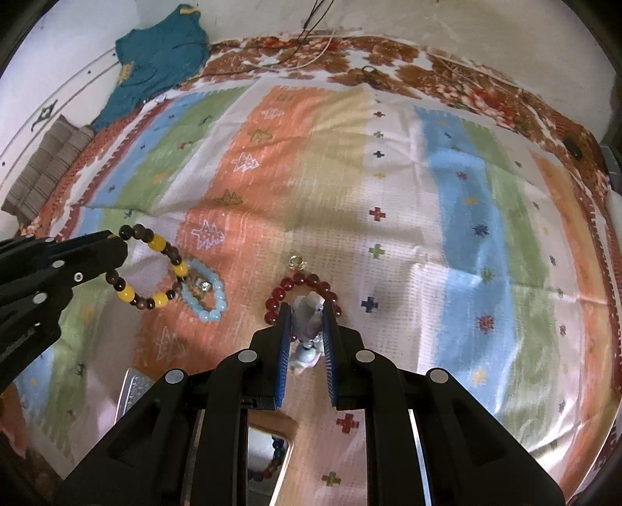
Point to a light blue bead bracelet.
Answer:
[206,294]

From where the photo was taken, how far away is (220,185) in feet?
1.01

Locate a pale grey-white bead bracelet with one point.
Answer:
[308, 315]

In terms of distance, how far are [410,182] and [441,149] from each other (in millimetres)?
123

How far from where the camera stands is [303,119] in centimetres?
37.0

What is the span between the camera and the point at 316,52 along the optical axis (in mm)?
523

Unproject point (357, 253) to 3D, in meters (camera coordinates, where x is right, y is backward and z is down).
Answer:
(0.049, -0.247, -0.001)

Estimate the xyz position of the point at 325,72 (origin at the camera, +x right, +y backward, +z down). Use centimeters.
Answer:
(3.8, -47.9, -46.4)

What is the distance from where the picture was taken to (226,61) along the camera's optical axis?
541 mm

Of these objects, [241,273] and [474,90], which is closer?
[241,273]

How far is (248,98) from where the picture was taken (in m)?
0.42

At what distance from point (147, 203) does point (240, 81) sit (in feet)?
1.36

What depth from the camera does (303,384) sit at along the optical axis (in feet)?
0.64

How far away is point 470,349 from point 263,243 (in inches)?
10.01

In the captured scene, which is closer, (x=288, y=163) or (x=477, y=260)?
(x=477, y=260)

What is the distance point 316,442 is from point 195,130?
1.663 ft

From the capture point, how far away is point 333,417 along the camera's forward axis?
17.4cm

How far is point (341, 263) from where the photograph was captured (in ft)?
0.80

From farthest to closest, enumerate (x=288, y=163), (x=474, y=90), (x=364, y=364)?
(x=474, y=90), (x=288, y=163), (x=364, y=364)
